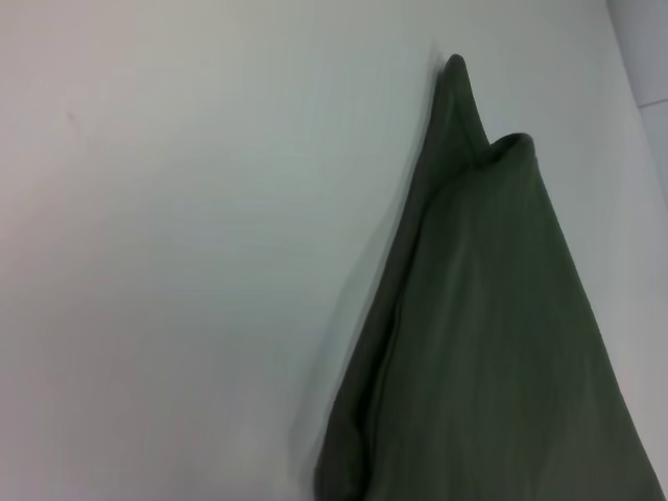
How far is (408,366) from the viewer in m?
0.238

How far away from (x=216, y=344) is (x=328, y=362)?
0.050 metres

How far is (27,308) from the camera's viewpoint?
12.4cm

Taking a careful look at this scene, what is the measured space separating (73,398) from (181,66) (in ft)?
0.298

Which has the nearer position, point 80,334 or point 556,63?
point 80,334

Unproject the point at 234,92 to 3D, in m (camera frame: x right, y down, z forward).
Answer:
(-0.027, -0.048, 0.188)

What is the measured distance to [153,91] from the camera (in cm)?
16.2

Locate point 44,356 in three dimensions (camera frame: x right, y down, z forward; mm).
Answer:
(-55, 20, 125)

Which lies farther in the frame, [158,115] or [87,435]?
[158,115]

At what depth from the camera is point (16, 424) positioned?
0.119 meters

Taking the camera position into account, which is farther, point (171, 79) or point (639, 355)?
point (639, 355)

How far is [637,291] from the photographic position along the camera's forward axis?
69.7 centimetres

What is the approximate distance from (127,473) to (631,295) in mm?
635

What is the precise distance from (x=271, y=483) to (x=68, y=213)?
0.089m

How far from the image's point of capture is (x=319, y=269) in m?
0.209

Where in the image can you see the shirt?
[491, 346]

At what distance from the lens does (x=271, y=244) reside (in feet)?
0.625

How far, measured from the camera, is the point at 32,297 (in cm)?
12.5
